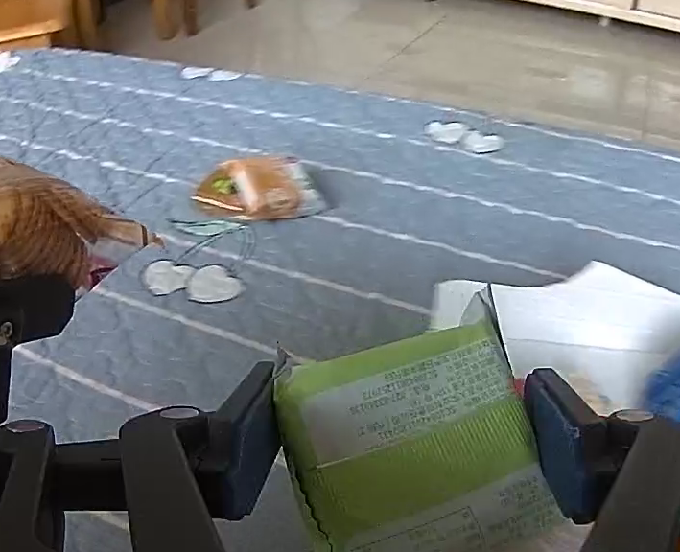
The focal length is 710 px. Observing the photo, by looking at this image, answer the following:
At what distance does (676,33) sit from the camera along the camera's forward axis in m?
2.31

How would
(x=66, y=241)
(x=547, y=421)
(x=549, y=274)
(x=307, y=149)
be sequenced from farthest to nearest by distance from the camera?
(x=307, y=149) → (x=549, y=274) → (x=66, y=241) → (x=547, y=421)

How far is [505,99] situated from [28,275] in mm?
1816

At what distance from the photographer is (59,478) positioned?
0.08m

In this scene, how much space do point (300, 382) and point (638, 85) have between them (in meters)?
2.08

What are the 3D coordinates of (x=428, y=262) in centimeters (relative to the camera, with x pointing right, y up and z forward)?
(4.9, 0.8, 40.3)

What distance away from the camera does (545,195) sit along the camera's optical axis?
0.46 m

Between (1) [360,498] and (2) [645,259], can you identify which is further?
(2) [645,259]

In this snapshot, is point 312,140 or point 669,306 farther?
point 312,140

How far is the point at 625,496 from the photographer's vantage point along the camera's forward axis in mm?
72

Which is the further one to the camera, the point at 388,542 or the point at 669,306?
the point at 669,306

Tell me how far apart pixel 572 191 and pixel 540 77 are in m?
1.61

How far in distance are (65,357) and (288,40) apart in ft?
6.15

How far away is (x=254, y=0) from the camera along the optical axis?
229.2 cm

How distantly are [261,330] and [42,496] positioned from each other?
0.28 metres

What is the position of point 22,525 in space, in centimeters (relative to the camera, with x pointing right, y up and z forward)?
(-3.4, -2.7, 6.7)

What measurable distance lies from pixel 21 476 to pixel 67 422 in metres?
0.25

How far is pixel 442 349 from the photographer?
11.8 centimetres

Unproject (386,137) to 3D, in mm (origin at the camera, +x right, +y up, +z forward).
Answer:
(34, 103, 527)

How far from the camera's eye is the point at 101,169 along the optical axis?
0.49 metres

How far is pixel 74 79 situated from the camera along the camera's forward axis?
627 millimetres

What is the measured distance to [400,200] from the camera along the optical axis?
45.6 centimetres

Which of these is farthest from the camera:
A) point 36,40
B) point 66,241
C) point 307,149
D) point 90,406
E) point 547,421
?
point 36,40
